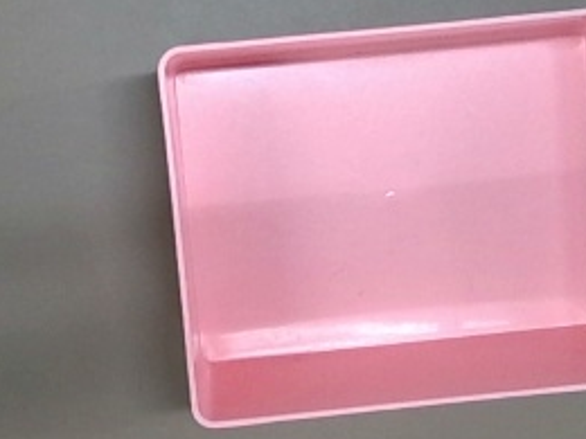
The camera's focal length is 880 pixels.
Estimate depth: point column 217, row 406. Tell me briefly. Approximately 22.7 inches.
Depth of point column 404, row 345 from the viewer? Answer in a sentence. I'd estimate 26.0 inches.
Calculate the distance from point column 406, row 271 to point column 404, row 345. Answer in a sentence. It's about 2.2 inches.
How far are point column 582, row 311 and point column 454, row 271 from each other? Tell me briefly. roughly 4.0 inches
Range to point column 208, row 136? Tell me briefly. About 24.4 inches.
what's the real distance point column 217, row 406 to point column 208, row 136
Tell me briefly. Approximately 7.4 inches.
